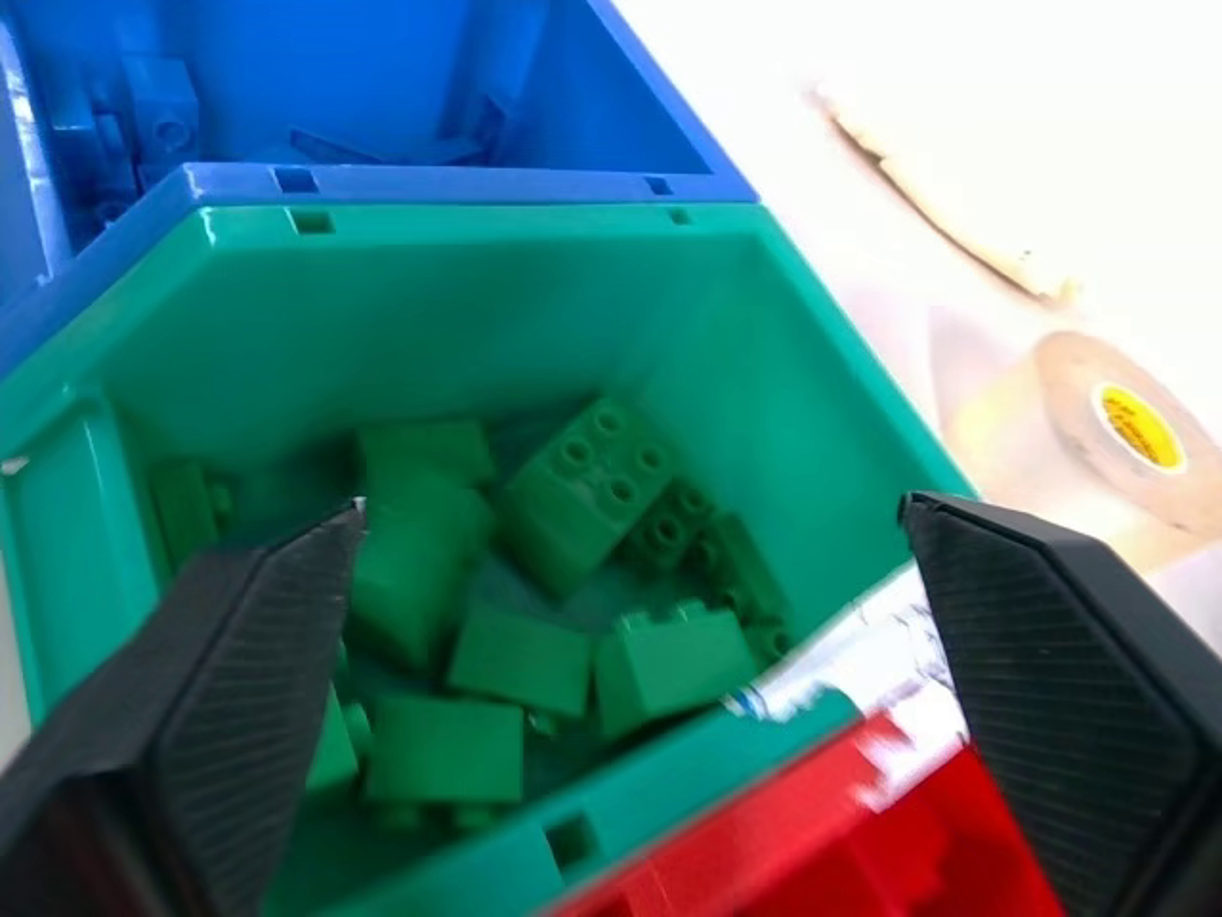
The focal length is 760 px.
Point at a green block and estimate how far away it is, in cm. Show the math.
Pixel: (510, 658)
Endpoints: (456, 644), (589, 678)
Size in pixels = sqrt((589 - 456)^2 + (678 - 644)^2) = 137 px
Real size: about 3.2 cm
Distance from the camera = focal length * real size / size in pixels = 760 * 3.2 / 137 = 17.8 cm
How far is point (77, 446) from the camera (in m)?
0.121
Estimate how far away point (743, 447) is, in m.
0.215
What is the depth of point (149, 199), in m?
0.120
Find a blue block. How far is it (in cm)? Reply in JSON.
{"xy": [569, 94], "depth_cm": 24.3}
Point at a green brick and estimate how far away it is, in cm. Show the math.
Pixel: (440, 749)
Endpoints: (443, 700), (443, 803)
Size in pixels = 803 - 700 = 103 px
Real size: about 1.9 cm
Distance from the camera = focal length * real size / size in pixels = 760 * 1.9 / 103 = 14.0 cm
